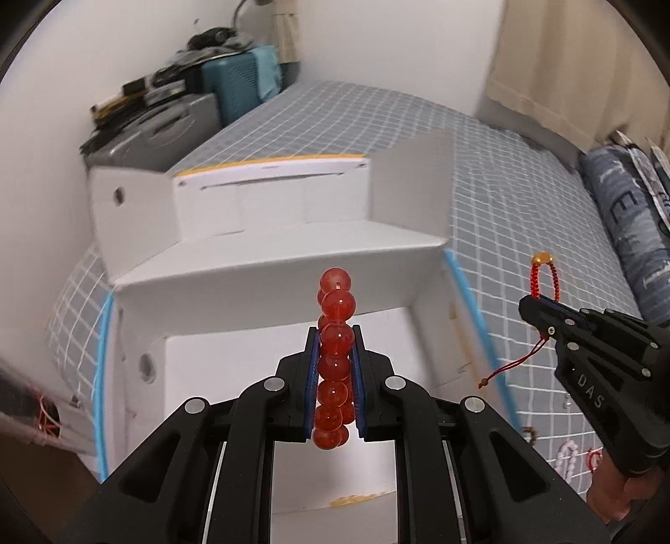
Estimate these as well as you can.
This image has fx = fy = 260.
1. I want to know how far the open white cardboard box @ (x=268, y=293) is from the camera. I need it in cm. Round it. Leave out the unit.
24
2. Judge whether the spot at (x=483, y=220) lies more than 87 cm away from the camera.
Nope.
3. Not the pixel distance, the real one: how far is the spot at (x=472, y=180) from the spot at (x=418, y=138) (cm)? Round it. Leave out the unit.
45
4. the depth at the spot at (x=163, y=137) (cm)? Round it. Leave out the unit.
53
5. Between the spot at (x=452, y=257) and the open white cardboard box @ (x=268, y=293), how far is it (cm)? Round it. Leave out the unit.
18
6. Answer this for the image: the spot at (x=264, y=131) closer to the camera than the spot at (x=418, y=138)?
Nope.
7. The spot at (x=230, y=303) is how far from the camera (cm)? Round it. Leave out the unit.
24
